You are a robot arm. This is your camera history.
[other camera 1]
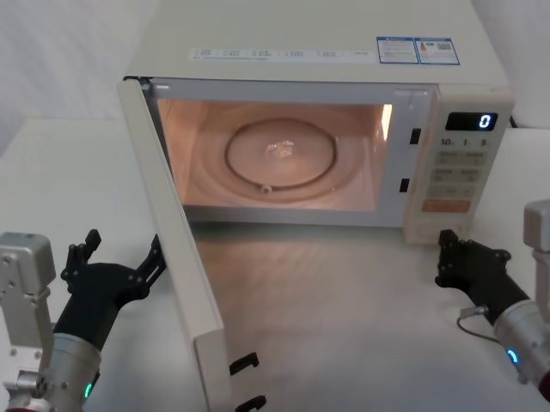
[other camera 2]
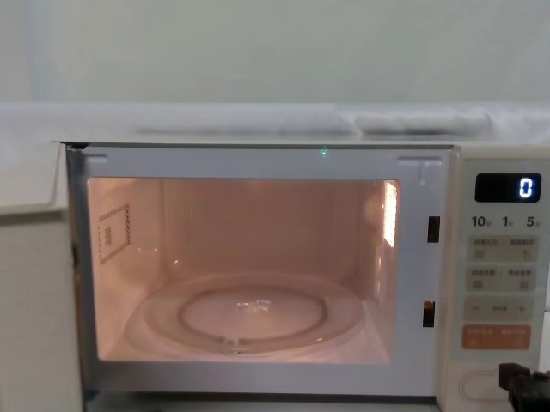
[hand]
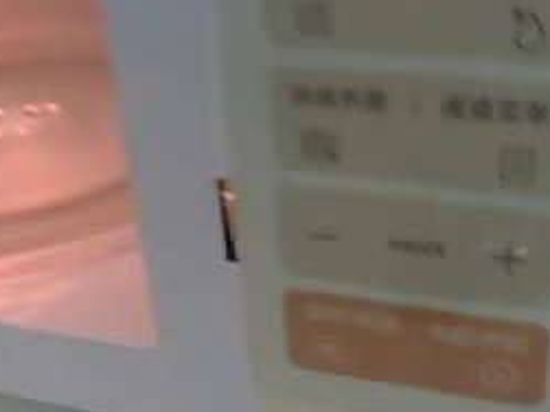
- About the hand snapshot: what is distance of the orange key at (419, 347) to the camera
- Approximately 19.1cm.
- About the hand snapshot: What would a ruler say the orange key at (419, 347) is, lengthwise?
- Approximately 5.9cm.
